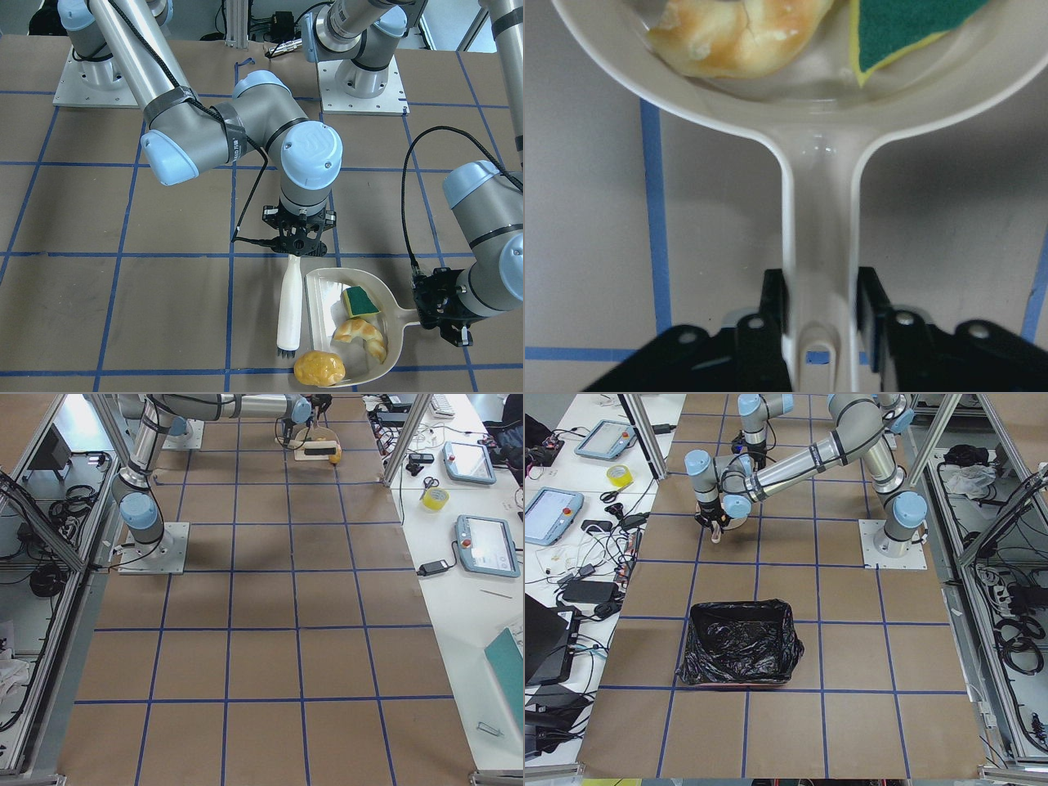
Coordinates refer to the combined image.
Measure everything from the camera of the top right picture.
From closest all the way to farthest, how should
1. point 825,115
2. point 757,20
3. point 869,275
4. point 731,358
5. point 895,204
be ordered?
point 731,358 < point 869,275 < point 757,20 < point 825,115 < point 895,204

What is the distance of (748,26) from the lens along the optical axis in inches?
6.74

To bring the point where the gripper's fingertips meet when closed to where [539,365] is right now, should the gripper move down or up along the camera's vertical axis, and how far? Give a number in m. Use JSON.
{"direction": "down", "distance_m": 0.072}

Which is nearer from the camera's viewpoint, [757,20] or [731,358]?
[731,358]

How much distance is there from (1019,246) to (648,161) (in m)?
0.224

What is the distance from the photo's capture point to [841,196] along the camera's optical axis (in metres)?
0.157

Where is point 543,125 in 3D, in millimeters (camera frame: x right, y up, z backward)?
(-134, 37, -204)

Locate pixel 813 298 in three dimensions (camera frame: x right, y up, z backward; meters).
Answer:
(0.009, -0.044, -0.163)

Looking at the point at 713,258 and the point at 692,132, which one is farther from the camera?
the point at 713,258

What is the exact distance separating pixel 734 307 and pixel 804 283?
93 mm

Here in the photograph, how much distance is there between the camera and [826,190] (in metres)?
0.160

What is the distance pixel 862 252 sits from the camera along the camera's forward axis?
23.1 centimetres

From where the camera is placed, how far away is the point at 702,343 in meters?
0.103

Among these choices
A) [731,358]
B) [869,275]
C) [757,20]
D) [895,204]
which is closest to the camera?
[731,358]

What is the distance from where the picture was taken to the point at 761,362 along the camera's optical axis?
0.085m

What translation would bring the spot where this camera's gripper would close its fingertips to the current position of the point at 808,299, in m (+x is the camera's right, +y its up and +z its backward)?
(-0.005, -0.006, -0.003)

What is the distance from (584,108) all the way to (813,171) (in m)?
0.131

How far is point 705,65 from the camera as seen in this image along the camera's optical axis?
7.10 inches

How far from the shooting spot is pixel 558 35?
19.1 cm

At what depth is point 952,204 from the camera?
224 millimetres

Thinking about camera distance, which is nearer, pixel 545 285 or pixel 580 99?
pixel 580 99

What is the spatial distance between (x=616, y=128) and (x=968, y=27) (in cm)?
19.0

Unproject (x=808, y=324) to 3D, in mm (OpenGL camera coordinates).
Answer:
(6, -55, -163)

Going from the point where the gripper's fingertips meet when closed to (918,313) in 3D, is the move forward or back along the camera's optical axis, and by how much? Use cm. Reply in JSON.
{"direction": "back", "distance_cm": 4.7}

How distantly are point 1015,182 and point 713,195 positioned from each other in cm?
17.4

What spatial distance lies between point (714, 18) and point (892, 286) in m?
0.180

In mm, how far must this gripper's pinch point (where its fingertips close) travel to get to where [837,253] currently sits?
16
